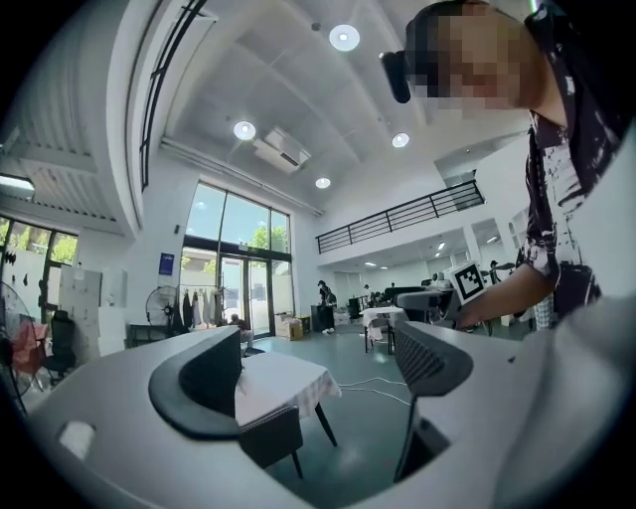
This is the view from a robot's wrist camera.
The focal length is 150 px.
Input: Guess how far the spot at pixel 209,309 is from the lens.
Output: 9.0 ft.
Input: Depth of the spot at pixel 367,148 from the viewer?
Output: 16.0 ft.
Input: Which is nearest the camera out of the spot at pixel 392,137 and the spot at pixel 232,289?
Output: The spot at pixel 232,289.
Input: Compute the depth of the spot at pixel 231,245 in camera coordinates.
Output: 12.9 ft.
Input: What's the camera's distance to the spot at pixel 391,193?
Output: 15.7 ft.
